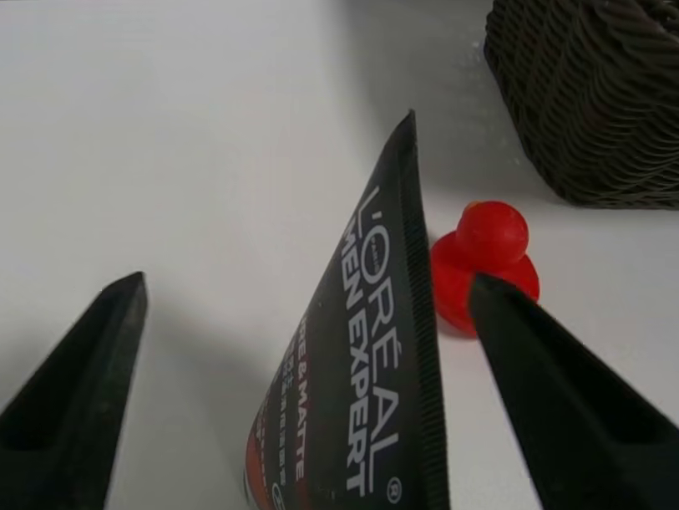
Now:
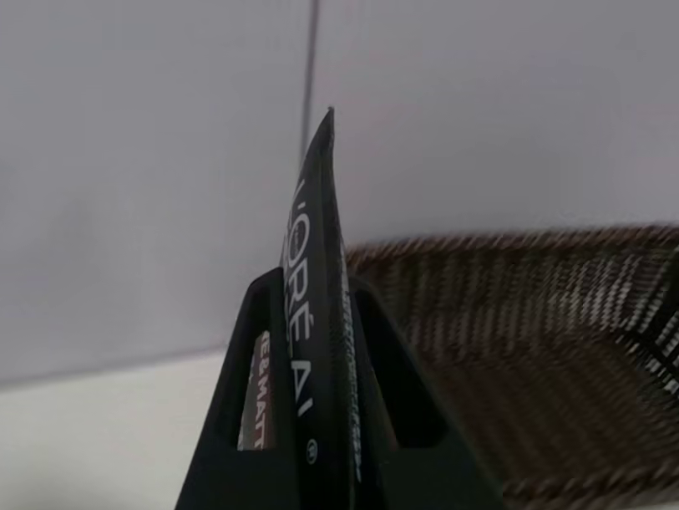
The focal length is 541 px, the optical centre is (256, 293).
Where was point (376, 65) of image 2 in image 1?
out of view
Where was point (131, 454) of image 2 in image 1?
[198, 77]
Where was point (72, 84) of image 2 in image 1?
out of view
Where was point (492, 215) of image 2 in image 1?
out of view
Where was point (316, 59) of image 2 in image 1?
out of view
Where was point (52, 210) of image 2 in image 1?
out of view
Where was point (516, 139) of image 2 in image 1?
out of view
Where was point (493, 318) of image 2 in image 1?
out of view
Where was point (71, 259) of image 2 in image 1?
out of view
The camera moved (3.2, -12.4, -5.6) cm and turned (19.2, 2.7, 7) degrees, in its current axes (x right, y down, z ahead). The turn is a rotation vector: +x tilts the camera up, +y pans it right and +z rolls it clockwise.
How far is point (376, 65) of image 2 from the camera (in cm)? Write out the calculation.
In image 1: out of view, so can't triangulate
Depth by eye ≈ 30.7 cm
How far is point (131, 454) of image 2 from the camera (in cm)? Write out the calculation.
In image 1: (198, 77)
Lens distortion: small
Corrected for the turn = (198, 77) rotated by (-19.2, -2.7, -7) degrees = (163, 277)
Parallax in y = 277 − 454 = -177 px
Pixels from centre = 277 − 293 = -16 px
Depth = (focal length × move down − pixels from centre × move ahead) ÷ parallax = (541 × (-12.4) − (-16) × (-5.6)) ÷ (-177) = (-6708.4 − 89.6) ÷ (-177) = -6798 ÷ (-177) = 38.4 cm
